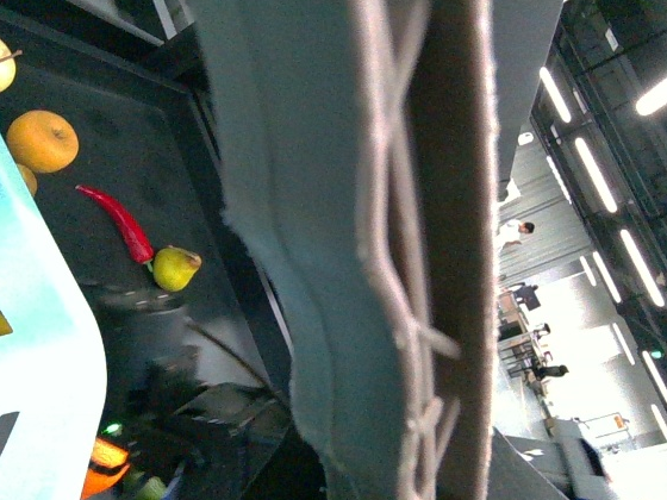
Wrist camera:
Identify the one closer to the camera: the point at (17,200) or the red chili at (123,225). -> It's the point at (17,200).
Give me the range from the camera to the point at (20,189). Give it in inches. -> About 7.7 inches.
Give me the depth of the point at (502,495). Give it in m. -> Somewhere near 0.064 meters.
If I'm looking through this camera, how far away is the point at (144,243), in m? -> I'd estimate 0.704 meters.
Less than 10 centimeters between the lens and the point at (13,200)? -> no
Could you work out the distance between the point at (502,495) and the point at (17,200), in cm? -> Roughly 20.8 centimeters in a straight line.
